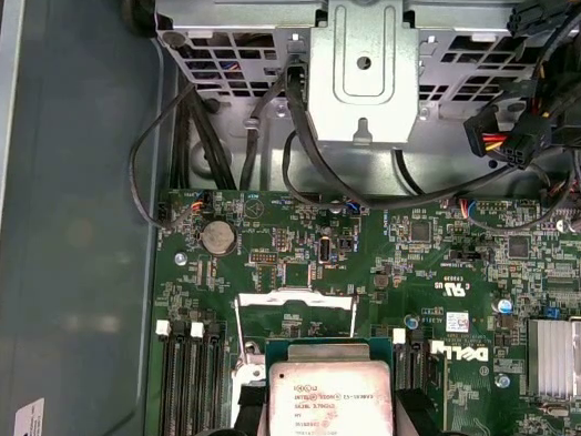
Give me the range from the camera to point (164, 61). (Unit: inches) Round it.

The depth is 11 inches.

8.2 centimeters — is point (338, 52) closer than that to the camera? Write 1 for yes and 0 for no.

0

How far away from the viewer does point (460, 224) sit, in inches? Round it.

The camera is 10 inches from point (460, 224).

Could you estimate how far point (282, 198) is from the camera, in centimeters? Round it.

Around 27 centimeters.

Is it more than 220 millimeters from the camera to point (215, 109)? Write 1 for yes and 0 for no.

1

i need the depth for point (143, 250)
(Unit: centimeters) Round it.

Roughly 26 centimeters.

